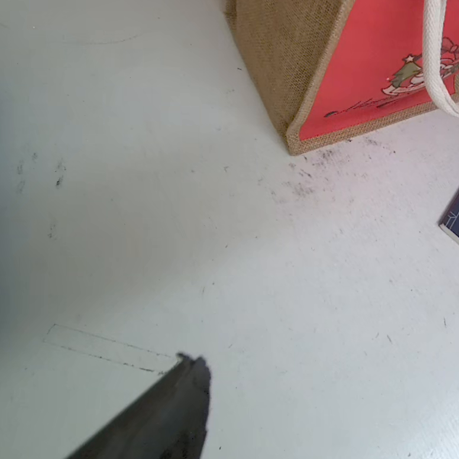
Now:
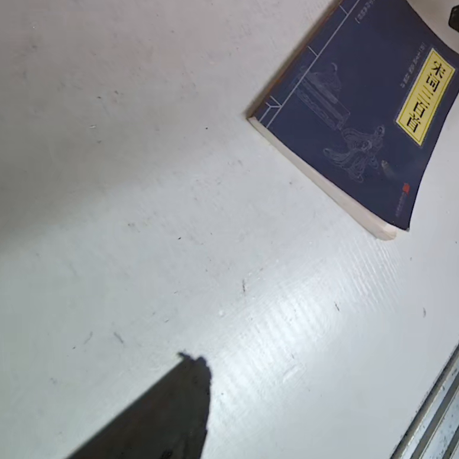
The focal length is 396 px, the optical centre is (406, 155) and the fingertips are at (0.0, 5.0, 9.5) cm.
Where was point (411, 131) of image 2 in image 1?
out of view
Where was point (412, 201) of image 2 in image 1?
out of view
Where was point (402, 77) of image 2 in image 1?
out of view
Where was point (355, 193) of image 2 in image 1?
out of view
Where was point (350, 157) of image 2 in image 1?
out of view
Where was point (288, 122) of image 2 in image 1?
out of view
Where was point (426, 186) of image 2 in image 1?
out of view
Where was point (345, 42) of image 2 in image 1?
out of view
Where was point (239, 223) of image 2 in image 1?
[439, 284]
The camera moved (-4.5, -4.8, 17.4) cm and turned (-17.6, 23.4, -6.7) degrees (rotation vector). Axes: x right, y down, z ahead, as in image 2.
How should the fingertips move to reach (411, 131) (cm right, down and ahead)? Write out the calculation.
Same point in image 1: out of view, so can't triangulate
Estimated depth: about 32.9 cm
Right of the camera = (x - centre x) * depth / focal length = (411 - 406) * 32.9 / 396 = 0.4 cm
Down from the camera = (y - centre y) * depth / focal length = (131 - 155) * 32.9 / 396 = -2.0 cm
From the fingertips = (right, down, depth) - fingertips = (0.4, -2.0, 32.9) - (0.0, 5.0, 9.5) = (0.4, -7.0, 23.4) cm
Between the fingers? no
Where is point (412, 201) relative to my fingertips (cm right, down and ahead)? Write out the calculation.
Same point in image 1: out of view, so can't triangulate
Estimated depth: about 31.3 cm
Right of the camera: about 0.5 cm
Down from the camera: about 3.4 cm
From the fingertips = (right, down, depth) - fingertips = (0.5, 3.4, 31.3) - (0.0, 5.0, 9.5) = (0.5, -1.6, 21.8) cm
Between the fingers? no
